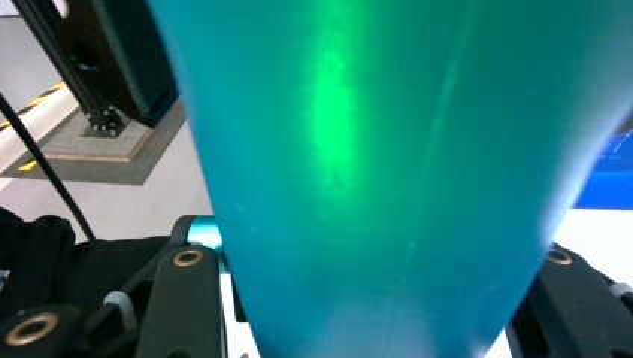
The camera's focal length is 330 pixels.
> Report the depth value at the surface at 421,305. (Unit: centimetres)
6.3
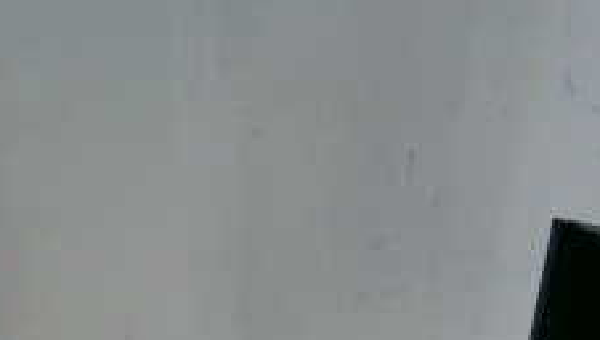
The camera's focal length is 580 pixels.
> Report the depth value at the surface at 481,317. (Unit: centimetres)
30.3
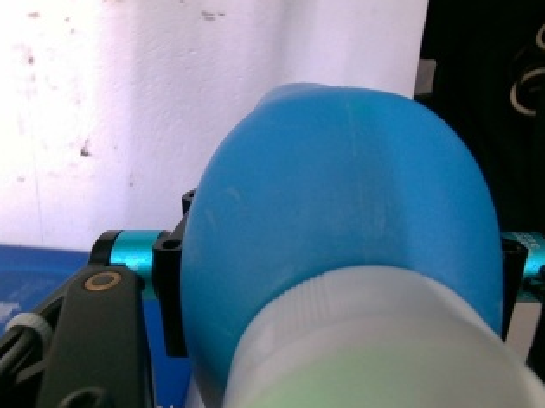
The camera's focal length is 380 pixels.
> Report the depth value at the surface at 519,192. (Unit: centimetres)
37.2
